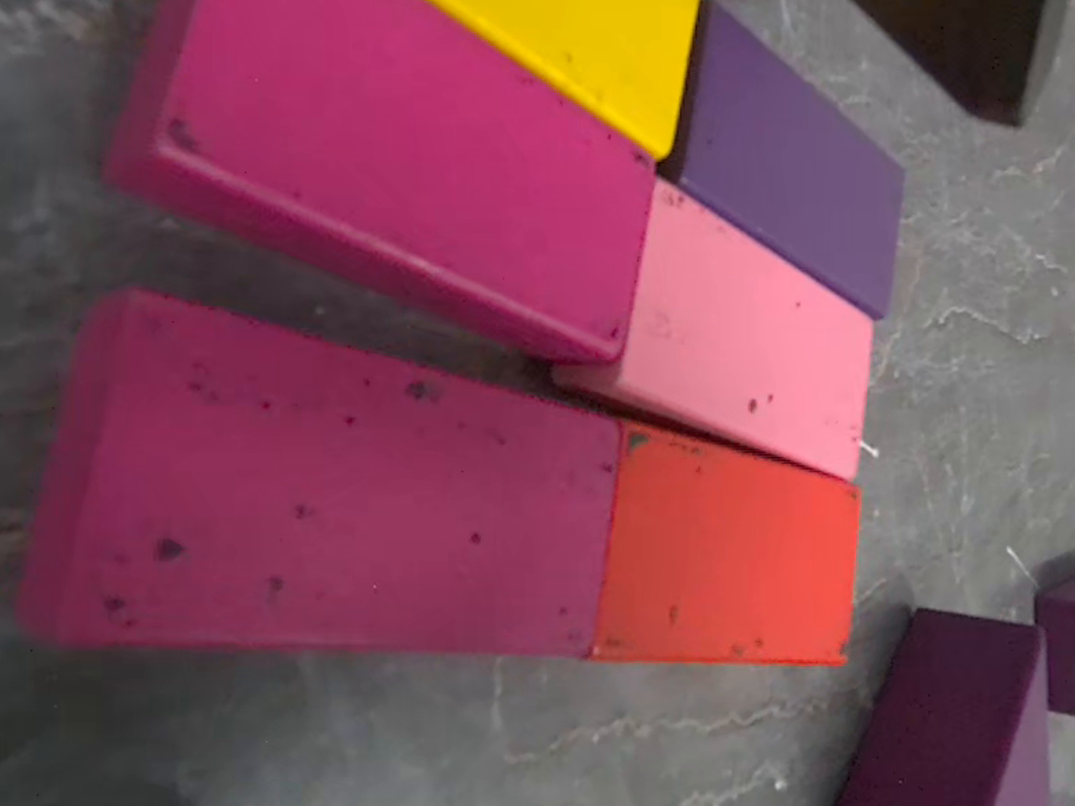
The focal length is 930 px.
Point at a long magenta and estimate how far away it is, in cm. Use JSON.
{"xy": [326, 488], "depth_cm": 9.2}
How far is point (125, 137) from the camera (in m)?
0.088
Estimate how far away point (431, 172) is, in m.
0.103
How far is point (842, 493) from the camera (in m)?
0.162
